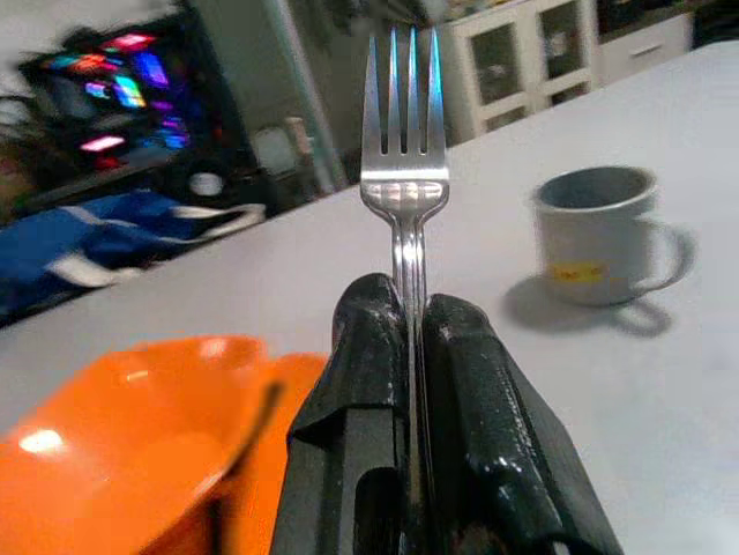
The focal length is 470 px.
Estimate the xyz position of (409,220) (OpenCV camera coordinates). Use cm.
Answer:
(0.9, -1.5, 12.4)

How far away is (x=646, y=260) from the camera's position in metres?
0.319

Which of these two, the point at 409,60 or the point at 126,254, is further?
the point at 126,254

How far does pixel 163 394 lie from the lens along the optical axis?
34.3cm

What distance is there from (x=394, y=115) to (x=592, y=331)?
0.248 metres

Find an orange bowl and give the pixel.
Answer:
(117,428)

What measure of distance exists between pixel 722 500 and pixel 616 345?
0.111 m

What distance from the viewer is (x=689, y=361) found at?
273mm

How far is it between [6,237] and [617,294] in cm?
91.2

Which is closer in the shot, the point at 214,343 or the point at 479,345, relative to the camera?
the point at 479,345

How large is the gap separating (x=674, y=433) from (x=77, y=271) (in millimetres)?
865

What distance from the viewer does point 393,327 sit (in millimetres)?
80

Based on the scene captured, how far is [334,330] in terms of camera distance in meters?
0.091

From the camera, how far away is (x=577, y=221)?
320mm

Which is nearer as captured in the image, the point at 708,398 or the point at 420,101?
the point at 420,101

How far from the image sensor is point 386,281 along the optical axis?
10.0 cm

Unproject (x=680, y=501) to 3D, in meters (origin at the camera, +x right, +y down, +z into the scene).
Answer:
(0.137, 0.100, 0.209)

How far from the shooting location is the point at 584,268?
335 millimetres
